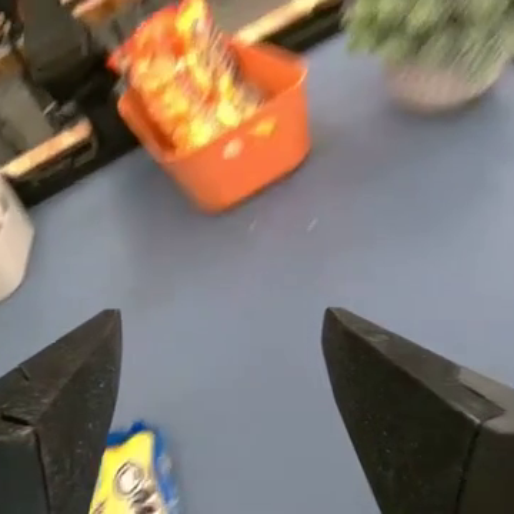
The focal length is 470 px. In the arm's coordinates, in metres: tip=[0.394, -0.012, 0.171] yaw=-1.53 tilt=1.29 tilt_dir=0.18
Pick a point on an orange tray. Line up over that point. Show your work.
Orange tray: pixel (239, 164)
Going straight down, the gripper lands: below the picture
Error right in the picture ≈ -0.015 m
Error up in the picture ≈ 0.274 m
Picture right, in the arm's axes = (cos(yaw), sin(yaw)) = (cos(-1.53), sin(-1.53)) = (0.041, -0.999)
Picture up, in the arm's axes = (-sin(yaw), cos(yaw)) = (0.999, 0.041)
Move = error right × picture right + error up × picture up = -0.015 × (0.041, -0.999) + 0.274 × (0.999, 0.041) = (0.273, 0.026) m
New position = tip + move = (0.394, -0.012) + (0.273, 0.026) = (0.667, 0.014) m
Distance to move = √(0.273² + 0.026²) = 0.274 m
Lined up already (within 0.02 m)? 0.274 ≥ 0.02, so no
